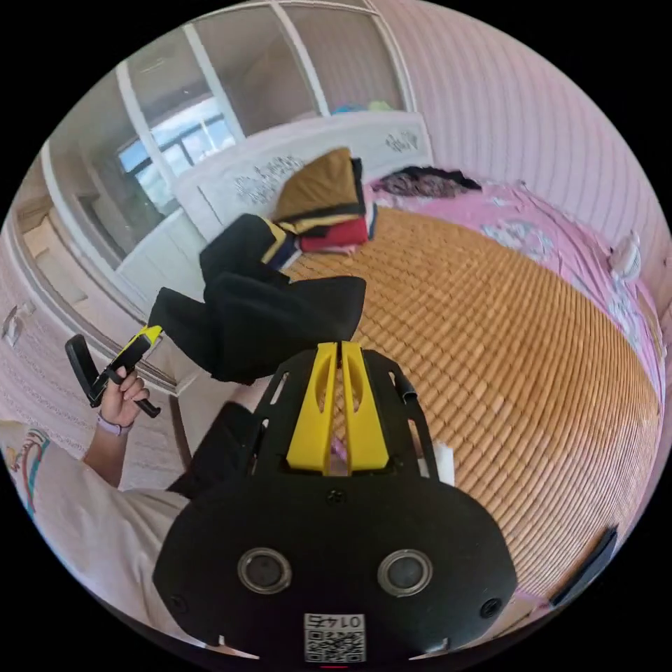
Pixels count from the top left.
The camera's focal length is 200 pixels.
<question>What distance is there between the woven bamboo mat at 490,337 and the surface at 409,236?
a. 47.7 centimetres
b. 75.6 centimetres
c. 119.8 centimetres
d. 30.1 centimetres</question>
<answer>a.</answer>
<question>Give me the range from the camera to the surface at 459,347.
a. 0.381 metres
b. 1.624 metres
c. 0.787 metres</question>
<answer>a.</answer>
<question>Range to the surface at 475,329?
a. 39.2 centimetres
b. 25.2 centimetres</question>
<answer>a.</answer>
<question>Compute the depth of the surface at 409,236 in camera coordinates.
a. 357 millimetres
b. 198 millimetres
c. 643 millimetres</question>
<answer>c.</answer>
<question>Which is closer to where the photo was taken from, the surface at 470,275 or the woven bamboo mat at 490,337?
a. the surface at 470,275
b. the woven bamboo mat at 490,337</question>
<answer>b.</answer>
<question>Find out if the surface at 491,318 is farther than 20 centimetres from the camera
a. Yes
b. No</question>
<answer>a.</answer>
